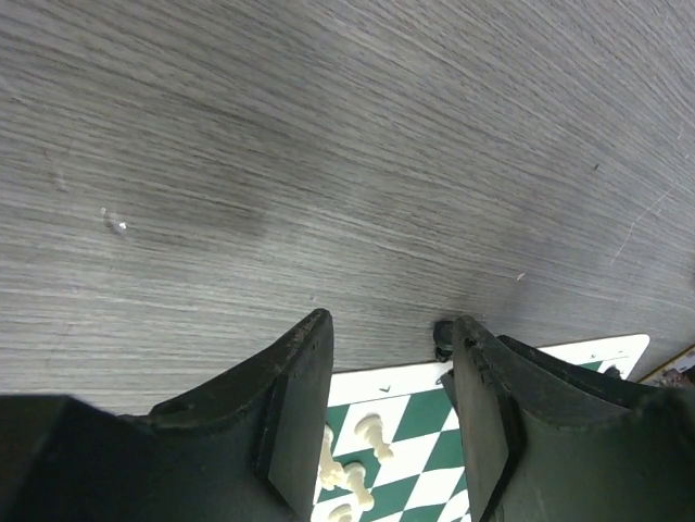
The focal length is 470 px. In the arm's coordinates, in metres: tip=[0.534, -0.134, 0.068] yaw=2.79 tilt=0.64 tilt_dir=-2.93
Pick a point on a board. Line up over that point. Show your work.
Board: pixel (416, 486)
Going straight down, the gripper lands at: (331, 260)
Gap right in the image ≈ 0.048 m
Gap up in the image ≈ -0.191 m
Image right, in the arm's axes = (cos(yaw), sin(yaw)) = (cos(2.79), sin(2.79)) = (-0.939, 0.344)
Image up, in the arm's axes = (-sin(yaw), cos(yaw)) = (-0.344, -0.939)
Move = gap right × image right + gap up × image up = 0.048 × (-0.939, 0.344) + (-0.191) × (-0.344, -0.939) = (0.021, 0.196) m
Target = tip + move = (0.534, -0.134) + (0.021, 0.196) = (0.555, 0.062) m
Distance to move = √(0.021² + 0.196²) = 0.197 m
Lined up before moving (within 0.02 m)? 0.197 ≥ 0.02, so no
